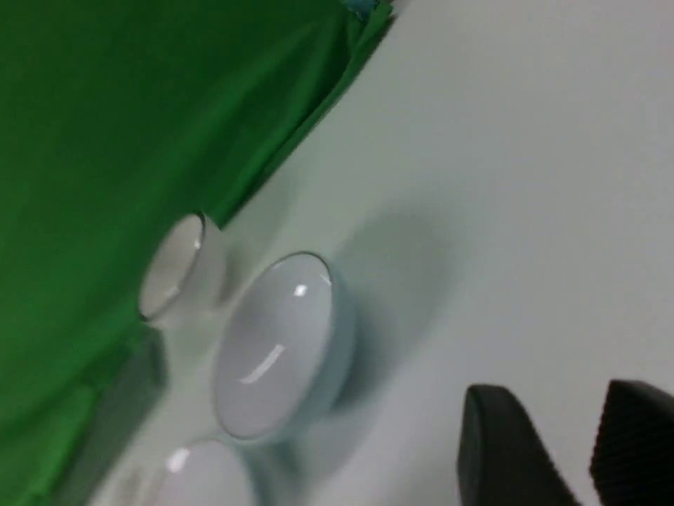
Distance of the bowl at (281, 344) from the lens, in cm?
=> 46.7
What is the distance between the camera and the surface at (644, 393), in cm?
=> 10.3
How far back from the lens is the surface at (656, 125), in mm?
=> 313
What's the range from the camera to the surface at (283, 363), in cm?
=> 45.9
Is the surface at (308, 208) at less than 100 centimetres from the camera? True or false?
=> True.
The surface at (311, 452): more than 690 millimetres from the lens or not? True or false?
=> False.
